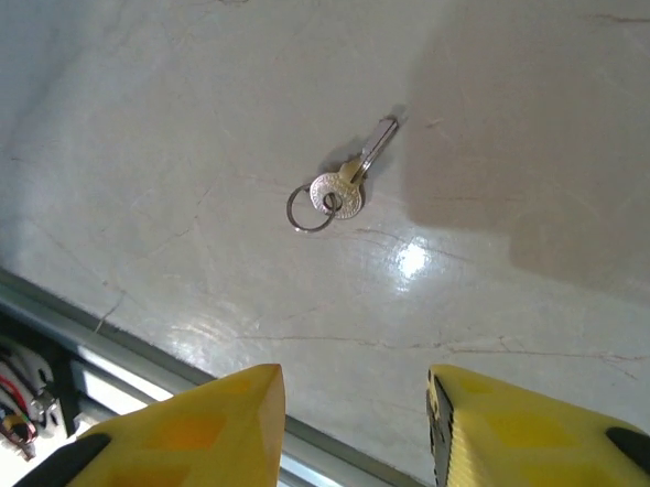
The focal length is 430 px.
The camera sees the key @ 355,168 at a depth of 12.0 centimeters.
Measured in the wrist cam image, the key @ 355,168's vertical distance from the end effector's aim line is 3.3 centimeters up.
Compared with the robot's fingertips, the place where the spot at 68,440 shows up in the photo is lower.
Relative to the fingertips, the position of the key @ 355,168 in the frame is higher.
